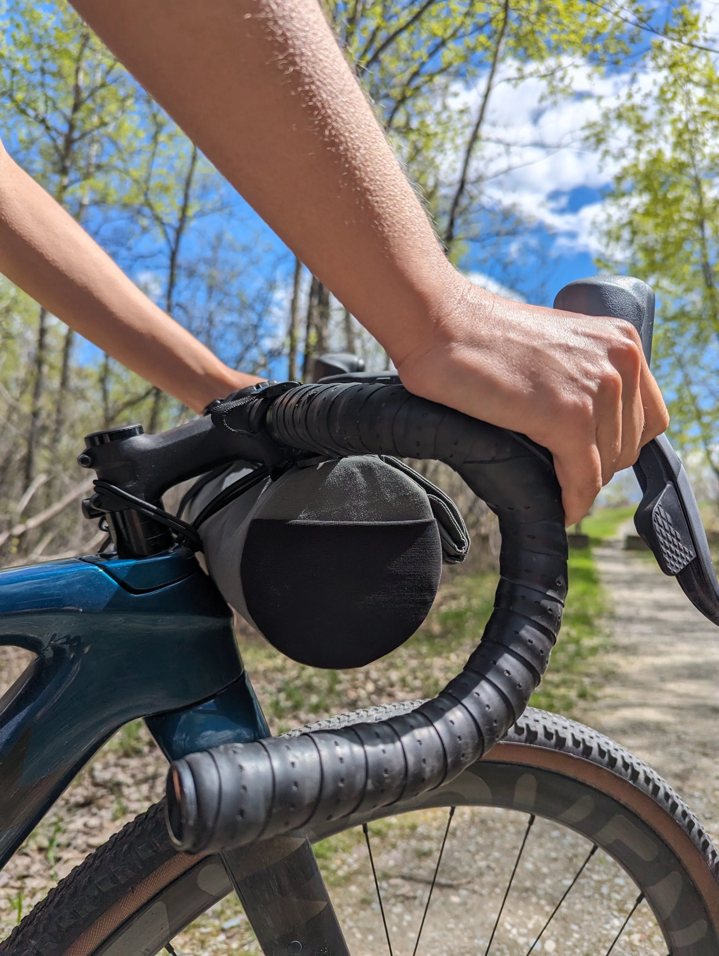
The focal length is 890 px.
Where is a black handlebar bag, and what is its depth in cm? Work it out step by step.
Position in the image: (332, 556)
Edge pixels: (212, 560), (466, 551)
Span in pixels = √((466 − 212)² + (560 − 551)²) = 254 px
True span ≈ 11.0 cm
Depth = focal length × true span / span in pixels = 890 × 11.0 / 254 = 38.5 cm
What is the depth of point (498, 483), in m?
0.332
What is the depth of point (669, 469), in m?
0.368
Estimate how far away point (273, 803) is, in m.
0.288
